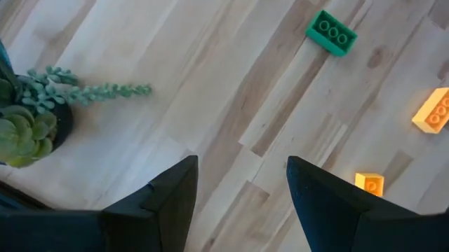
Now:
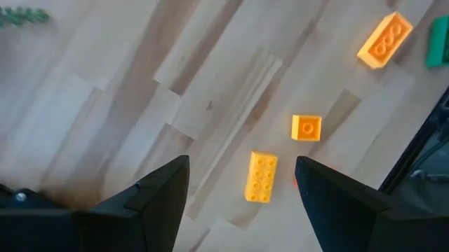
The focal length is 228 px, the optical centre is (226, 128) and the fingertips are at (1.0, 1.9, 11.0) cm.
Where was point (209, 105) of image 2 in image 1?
[284, 164]
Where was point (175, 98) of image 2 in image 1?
[256, 158]
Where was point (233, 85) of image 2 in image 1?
[306, 146]
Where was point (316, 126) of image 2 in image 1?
[378, 185]
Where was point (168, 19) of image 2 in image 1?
[253, 90]
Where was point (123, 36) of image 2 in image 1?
[213, 105]
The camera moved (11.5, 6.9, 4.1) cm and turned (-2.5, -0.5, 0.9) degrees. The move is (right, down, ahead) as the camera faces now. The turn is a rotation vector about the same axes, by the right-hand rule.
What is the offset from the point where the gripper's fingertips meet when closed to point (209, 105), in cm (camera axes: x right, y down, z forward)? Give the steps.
In image 1: (284, 164)
Lens distortion: small
With the camera's turn undone = (284, 164) rotated by (2.5, 0.5, -0.9) degrees = (286, 153)
Shift in x = 286 - 209 = 77 px
Pixels from centre = 286 - 226 = 60 px
Depth = (focal length · move right - pixels from centre · move ahead) / shift = (228 · 11.5 - 60 · 4.1) / 77 = (2622 - 246) / 77 = 2376 / 77 = 30.9 cm
Right of the camera = (x - centre x) · depth / focal length = (209 - 226) · 30.9 / 228 = -2.3 cm
Down from the camera = (y - centre y) · depth / focal length = (105 - 128) · 30.9 / 228 = -3.1 cm
From the fingertips = (right, down, depth) - fingertips = (-2.3, -3.1, 30.9) - (1.0, 1.9, 11.0) = (-3.3, -5.0, 19.9) cm
Between the fingers? no
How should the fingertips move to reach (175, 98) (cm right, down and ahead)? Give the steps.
In image 1: (256, 158)
Lens distortion: small
With the camera's turn undone = (256, 158) rotated by (2.5, 0.5, -0.9) degrees = (258, 147)
Shift in x = 258 - 175 = 83 px
Pixels from centre = 258 - 226 = 32 px
Depth = (focal length · move right - pixels from centre · move ahead) / shift = (228 · 11.5 - 32 · 4.1) / 83 = (2622 - 131.2) / 83 = 2490.8 / 83 = 30.0 cm
Right of the camera = (x - centre x) · depth / focal length = (175 - 226) · 30.0 / 228 = -6.7 cm
Down from the camera = (y - centre y) · depth / focal length = (98 - 128) · 30.0 / 228 = -3.9 cm
From the fingertips = (right, down, depth) - fingertips = (-6.7, -3.9, 30.0) - (1.0, 1.9, 11.0) = (-7.7, -5.8, 19.0) cm
Between the fingers? no
